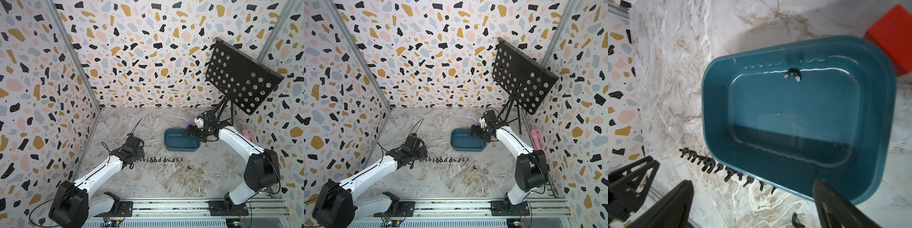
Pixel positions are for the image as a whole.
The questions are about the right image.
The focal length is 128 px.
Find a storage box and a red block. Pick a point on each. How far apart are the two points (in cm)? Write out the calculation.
Storage box: pixel (791, 118), depth ~ 21.1 cm
Red block: pixel (902, 39), depth ~ 12.1 cm
Gap across the image ~ 10.8 cm
Depth gap = 21.1 - 12.1 = 9.0 cm
Straight-line distance = sqrt(gap across the image**2 + depth gap**2) = sqrt(10.8**2 + 9.0**2) = 14.1 cm
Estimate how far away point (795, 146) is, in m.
0.212
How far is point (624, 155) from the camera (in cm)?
58.4
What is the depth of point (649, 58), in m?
0.463
